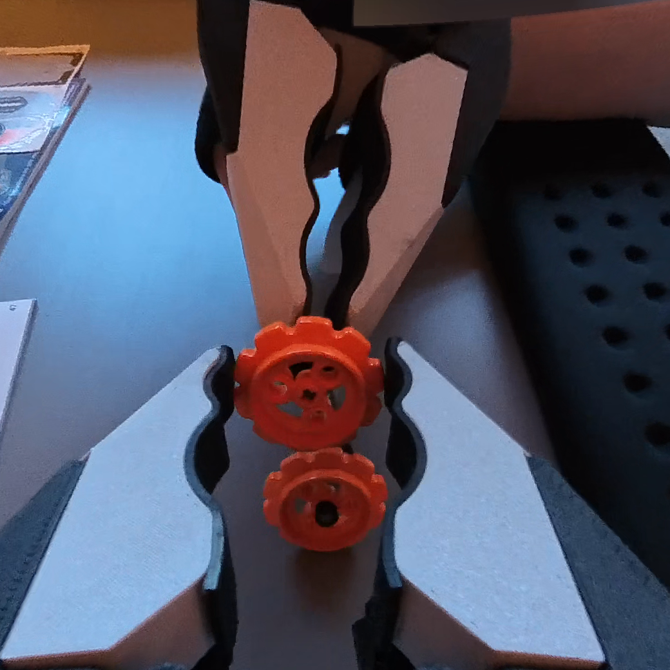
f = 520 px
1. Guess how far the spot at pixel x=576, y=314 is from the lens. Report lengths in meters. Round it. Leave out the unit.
0.21
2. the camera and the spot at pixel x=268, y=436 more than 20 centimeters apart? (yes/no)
no
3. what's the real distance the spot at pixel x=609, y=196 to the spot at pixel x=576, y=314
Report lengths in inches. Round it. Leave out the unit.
3
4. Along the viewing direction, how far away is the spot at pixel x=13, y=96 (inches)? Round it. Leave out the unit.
14
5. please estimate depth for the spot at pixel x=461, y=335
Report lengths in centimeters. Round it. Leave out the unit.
23
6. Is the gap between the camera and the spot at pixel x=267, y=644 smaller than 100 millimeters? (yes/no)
no
